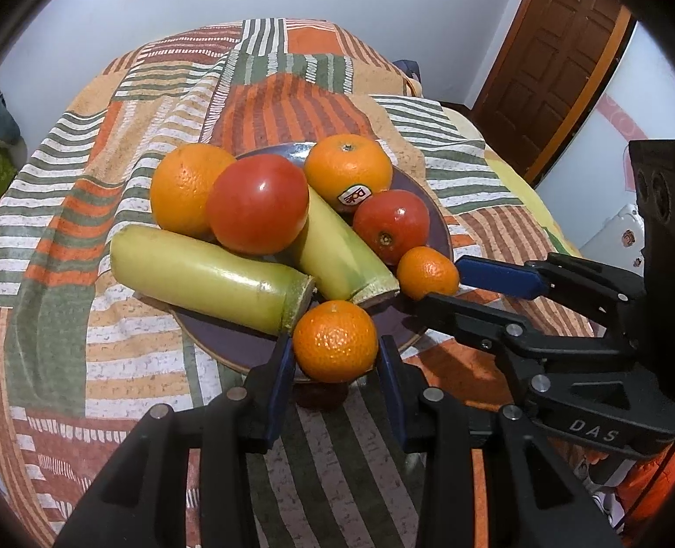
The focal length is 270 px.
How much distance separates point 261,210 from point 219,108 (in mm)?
257

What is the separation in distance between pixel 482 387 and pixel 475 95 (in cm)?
234.9

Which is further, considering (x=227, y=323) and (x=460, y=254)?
(x=460, y=254)

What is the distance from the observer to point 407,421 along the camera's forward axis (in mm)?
70

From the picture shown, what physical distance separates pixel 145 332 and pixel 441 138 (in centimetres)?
36.1

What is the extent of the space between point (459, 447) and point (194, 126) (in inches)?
12.93

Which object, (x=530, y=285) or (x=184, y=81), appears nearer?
(x=530, y=285)

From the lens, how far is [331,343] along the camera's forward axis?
0.101 metres

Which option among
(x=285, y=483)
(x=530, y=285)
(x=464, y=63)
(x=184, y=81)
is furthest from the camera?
(x=464, y=63)

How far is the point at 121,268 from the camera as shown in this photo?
0.106m

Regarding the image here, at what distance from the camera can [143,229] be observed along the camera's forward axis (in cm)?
11.2

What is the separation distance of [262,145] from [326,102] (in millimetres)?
123

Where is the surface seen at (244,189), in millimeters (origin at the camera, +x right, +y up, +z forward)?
(-39, 36, 104)

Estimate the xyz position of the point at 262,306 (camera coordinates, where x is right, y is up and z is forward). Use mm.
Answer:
(-33, -14, 116)

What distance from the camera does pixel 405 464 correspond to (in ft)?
0.339

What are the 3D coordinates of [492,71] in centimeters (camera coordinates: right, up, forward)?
(117.8, 154.3, 134.1)

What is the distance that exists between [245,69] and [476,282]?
43.5cm

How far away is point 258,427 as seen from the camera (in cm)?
6.7

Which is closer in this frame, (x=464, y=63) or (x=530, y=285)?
(x=530, y=285)

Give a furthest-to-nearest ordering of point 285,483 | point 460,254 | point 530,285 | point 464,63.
point 464,63, point 460,254, point 530,285, point 285,483

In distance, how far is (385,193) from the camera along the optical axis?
0.152 m

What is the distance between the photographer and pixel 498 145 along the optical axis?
162.2cm

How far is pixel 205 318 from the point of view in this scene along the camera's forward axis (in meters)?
0.131
